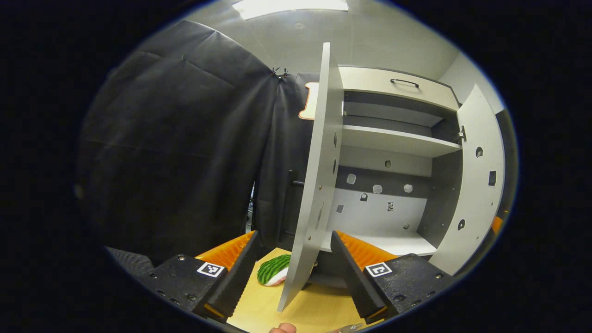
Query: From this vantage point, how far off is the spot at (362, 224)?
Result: 58.4 cm.
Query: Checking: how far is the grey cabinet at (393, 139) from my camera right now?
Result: 42.0 cm.
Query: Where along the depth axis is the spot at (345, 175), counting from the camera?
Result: 63.7 cm.
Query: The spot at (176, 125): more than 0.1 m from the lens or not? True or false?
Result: True.
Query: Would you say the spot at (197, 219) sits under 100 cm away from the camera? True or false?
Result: True.
